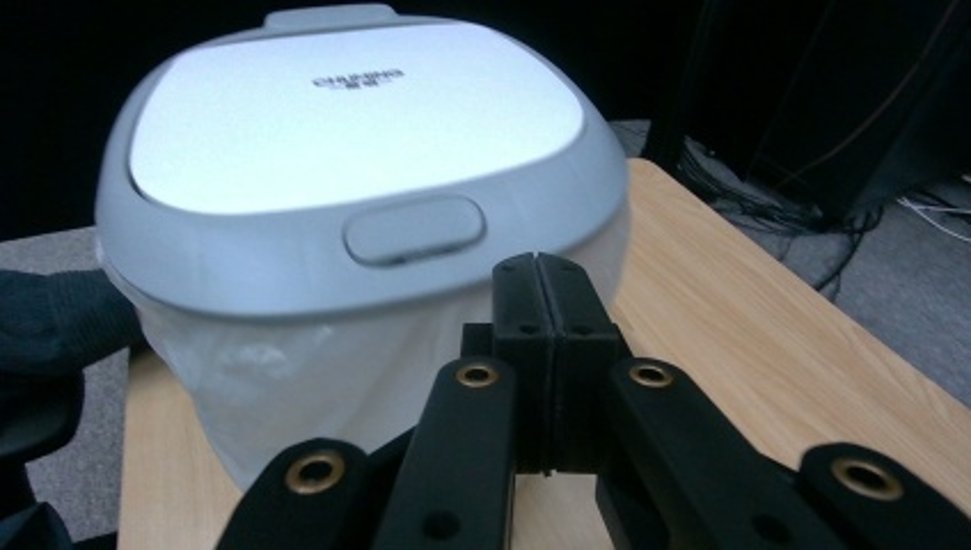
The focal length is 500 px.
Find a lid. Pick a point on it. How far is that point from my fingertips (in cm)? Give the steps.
Where the fingertips would meet: at (523, 303), depth ≈ 11.2 cm
Lid: at (294, 122), depth ≈ 18.0 cm
Forward = object depth - fingertip depth = 18.0 - 11.2 = 6.8 cm
Right of the fingertips ≈ -7.8 cm
Down from the fingertips ≈ -6.2 cm
Distance = √(forward² + right² + down²) = √(6.8² + (-7.8)² + (-6.2)²) = 12.1 cm
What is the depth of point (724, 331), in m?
0.445
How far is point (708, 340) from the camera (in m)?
0.436
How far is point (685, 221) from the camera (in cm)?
56.0
